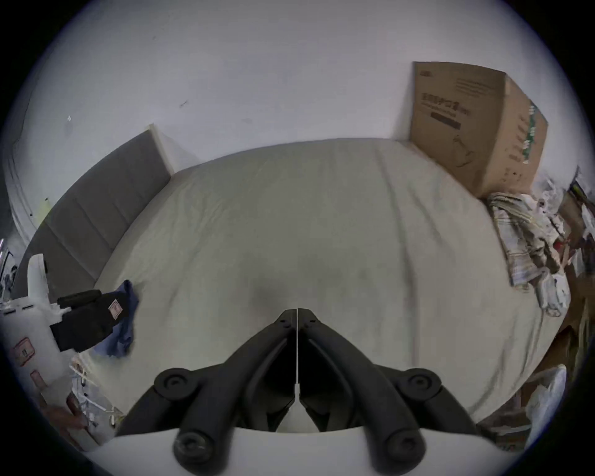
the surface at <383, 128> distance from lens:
79 centimeters
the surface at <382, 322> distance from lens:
24 centimeters
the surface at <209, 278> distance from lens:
34 centimeters
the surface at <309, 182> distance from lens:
54 centimeters
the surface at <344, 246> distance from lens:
35 centimeters
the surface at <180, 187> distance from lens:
72 centimeters
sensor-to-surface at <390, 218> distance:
39 centimeters
